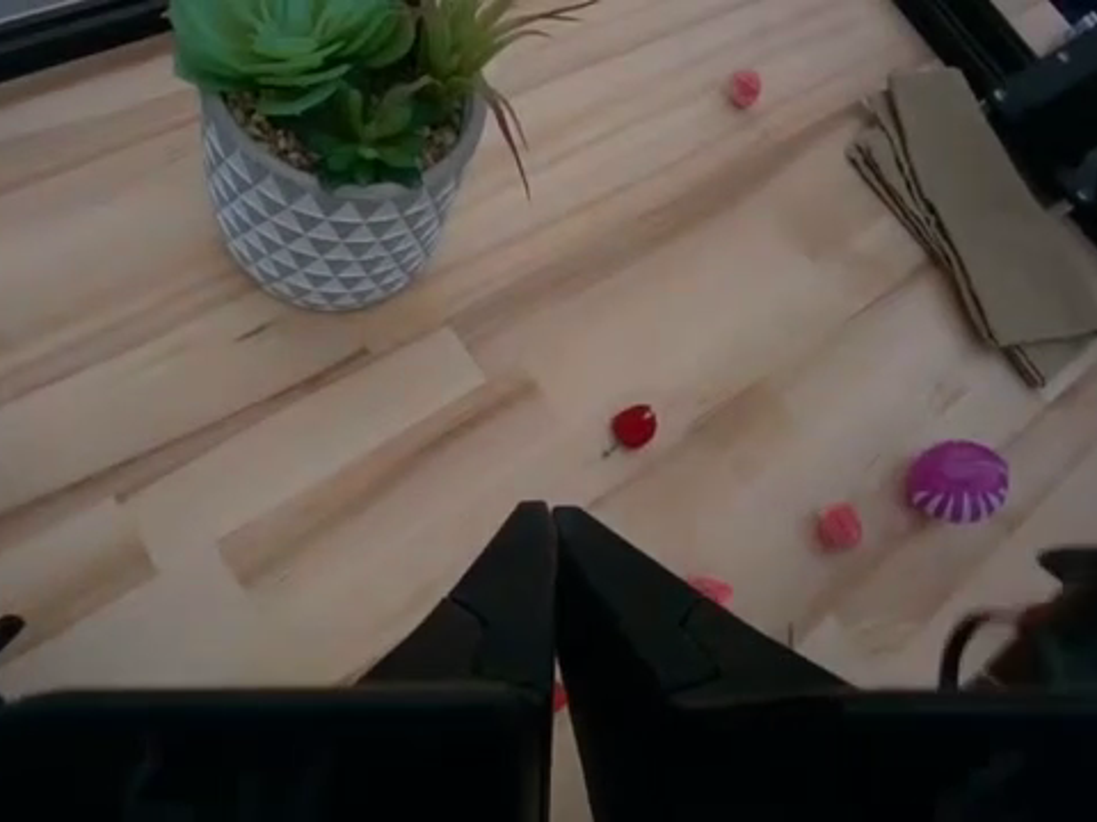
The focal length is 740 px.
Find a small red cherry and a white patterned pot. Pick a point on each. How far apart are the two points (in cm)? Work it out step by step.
Small red cherry: at (631, 423), depth ≈ 44.5 cm
White patterned pot: at (332, 250), depth ≈ 35.3 cm
Difference in the image plane ≈ 18.2 cm
Depth difference = 44.5 - 35.3 = 9.2 cm
Distance = √(difference in the image plane² + depth difference²) = √(18.2² + 9.2²) = 20.4 cm
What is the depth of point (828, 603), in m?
0.457
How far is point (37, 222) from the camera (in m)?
0.398
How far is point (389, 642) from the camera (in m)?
0.382
